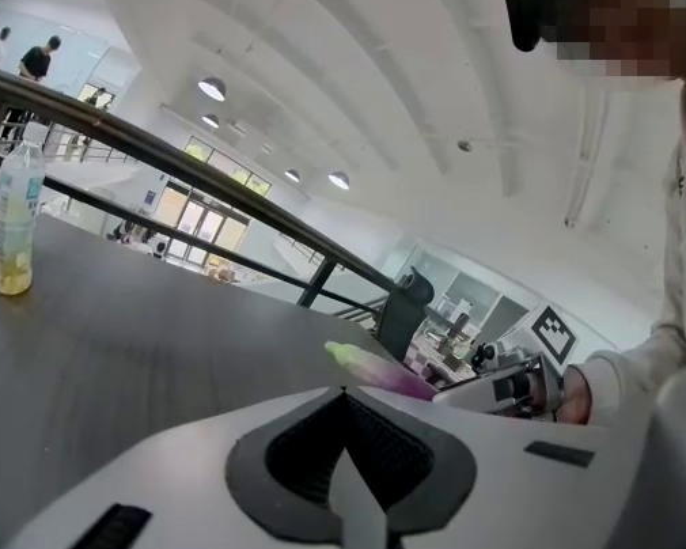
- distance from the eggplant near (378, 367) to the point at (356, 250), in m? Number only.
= 5.48
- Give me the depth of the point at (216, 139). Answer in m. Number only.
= 5.89
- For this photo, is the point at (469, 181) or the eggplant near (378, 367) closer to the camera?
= eggplant near (378, 367)
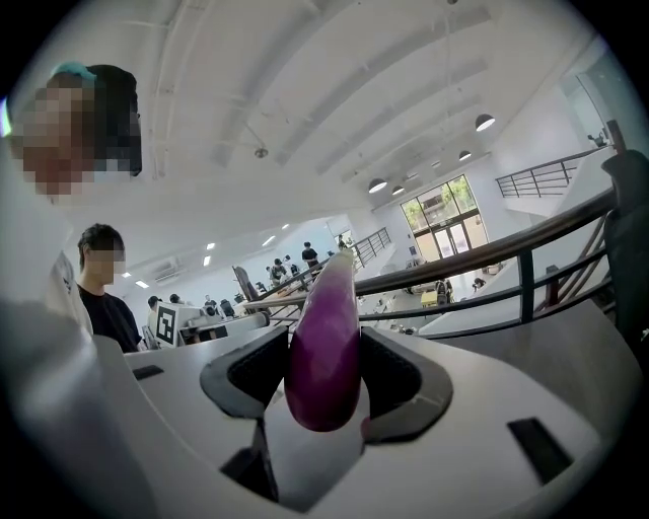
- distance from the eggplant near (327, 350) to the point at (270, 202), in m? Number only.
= 3.74
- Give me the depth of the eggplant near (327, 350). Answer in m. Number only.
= 0.08
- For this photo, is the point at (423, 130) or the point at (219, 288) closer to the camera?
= point at (423, 130)
